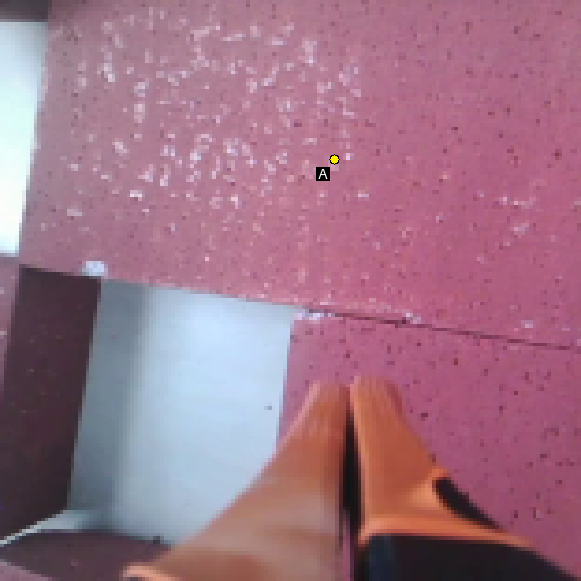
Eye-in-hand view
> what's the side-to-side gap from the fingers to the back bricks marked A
0.5 centimetres left, roughly.
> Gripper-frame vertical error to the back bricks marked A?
Move 3.4 centimetres up.
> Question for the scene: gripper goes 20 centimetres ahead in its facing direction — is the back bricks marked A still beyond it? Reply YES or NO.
NO
